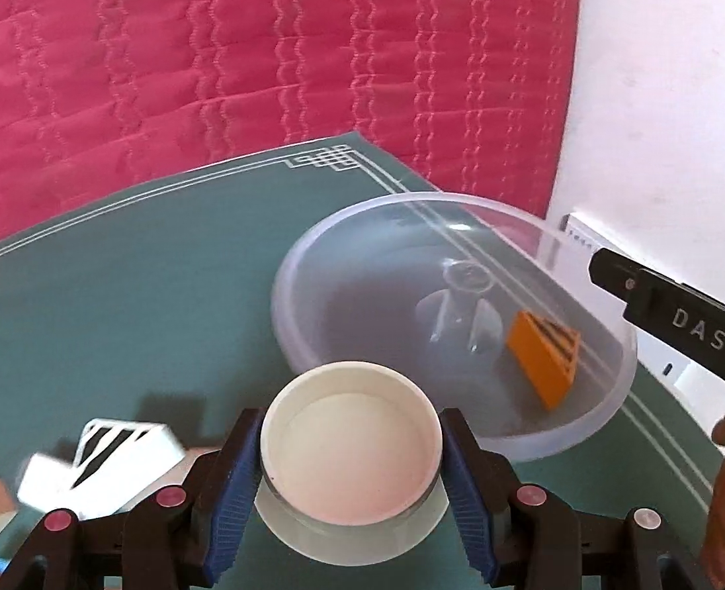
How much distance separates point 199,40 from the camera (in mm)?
366

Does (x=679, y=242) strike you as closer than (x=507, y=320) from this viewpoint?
No

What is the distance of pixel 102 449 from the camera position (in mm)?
139

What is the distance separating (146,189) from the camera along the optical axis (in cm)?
40.6

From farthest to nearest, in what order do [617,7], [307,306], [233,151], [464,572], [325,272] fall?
[617,7] > [233,151] > [325,272] > [307,306] > [464,572]

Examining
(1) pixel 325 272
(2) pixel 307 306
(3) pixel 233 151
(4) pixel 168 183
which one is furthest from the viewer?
(3) pixel 233 151

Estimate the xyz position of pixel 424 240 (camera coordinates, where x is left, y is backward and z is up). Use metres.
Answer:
(-0.048, -0.316, 0.043)

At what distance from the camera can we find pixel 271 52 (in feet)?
1.363

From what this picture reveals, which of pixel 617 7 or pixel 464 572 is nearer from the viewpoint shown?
pixel 464 572

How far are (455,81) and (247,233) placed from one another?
421 mm

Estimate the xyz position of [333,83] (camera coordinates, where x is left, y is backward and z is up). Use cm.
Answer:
(3.6, -47.5, 27.4)

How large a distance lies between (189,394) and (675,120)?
82.1cm

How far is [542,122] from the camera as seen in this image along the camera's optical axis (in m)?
0.683

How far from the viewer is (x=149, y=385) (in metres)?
0.217

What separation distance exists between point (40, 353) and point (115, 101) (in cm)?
29.3

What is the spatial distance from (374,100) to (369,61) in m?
0.058

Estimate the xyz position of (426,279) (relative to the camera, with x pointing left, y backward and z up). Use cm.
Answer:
(-4.6, -28.9, 1.1)

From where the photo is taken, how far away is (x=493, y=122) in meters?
0.626

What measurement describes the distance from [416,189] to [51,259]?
372 millimetres

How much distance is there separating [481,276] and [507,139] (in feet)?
1.594

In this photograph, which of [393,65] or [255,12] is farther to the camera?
[393,65]

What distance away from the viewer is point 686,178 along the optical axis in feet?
1.798

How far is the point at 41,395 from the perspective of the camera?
0.202 m
